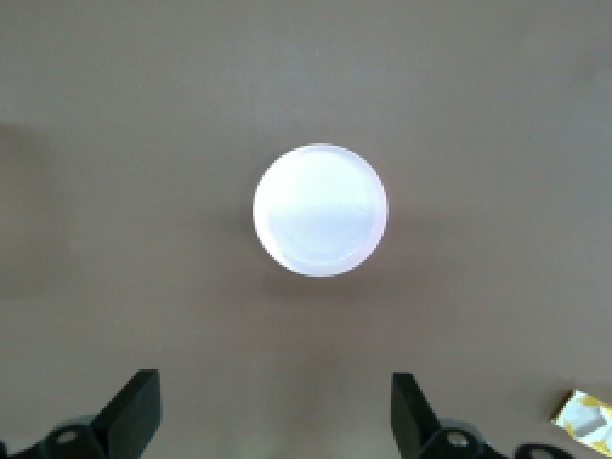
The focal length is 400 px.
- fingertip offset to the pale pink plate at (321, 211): 3.6 centimeters right, then 5.1 centimeters up, then 40.7 centimeters forward
